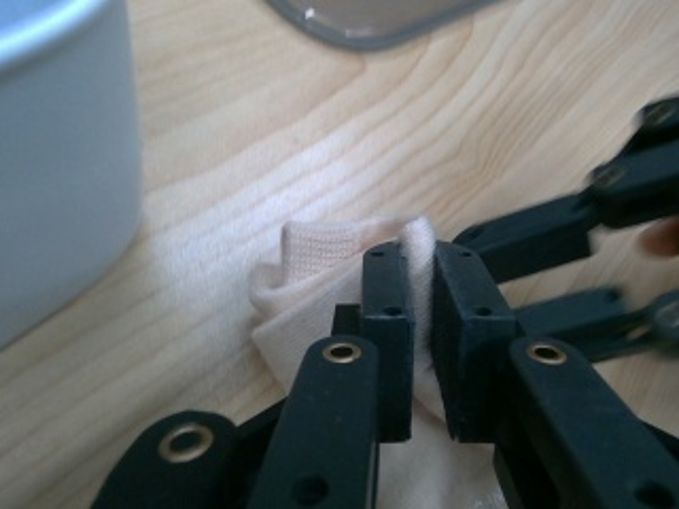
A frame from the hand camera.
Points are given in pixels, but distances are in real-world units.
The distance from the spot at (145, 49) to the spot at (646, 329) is 0.179 m.
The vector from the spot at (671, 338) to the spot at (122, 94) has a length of 0.118 m.
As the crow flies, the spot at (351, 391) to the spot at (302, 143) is 0.122 m.
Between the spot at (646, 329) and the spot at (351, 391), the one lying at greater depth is the spot at (646, 329).
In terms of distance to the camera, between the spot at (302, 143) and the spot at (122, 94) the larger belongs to the spot at (302, 143).
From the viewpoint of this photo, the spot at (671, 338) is 0.091 m away.
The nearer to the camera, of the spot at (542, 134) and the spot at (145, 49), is the spot at (145, 49).
